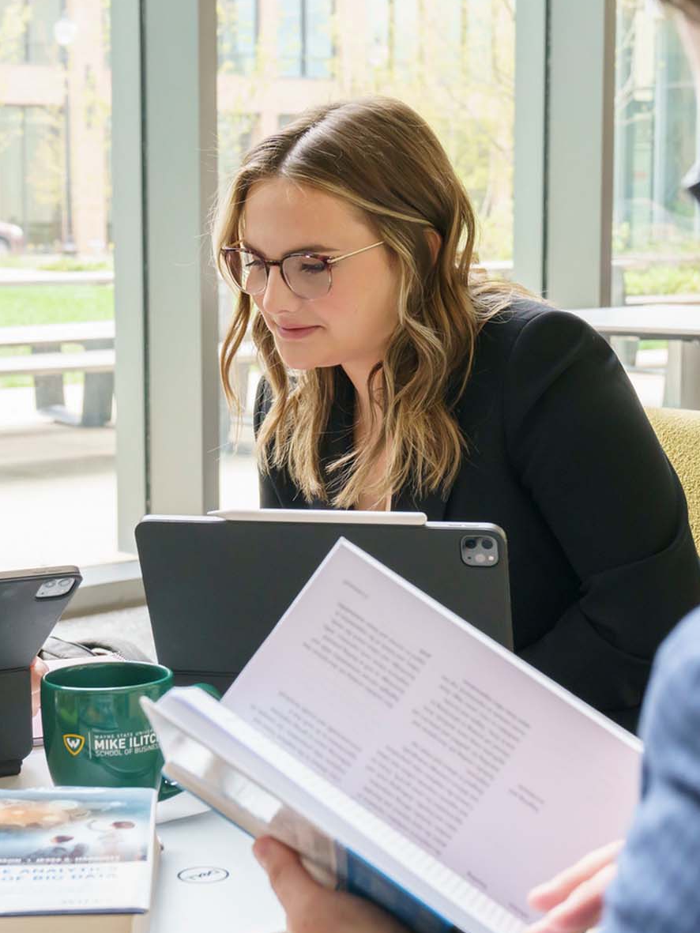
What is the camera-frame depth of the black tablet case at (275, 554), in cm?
125.8
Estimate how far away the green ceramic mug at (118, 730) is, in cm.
122.1
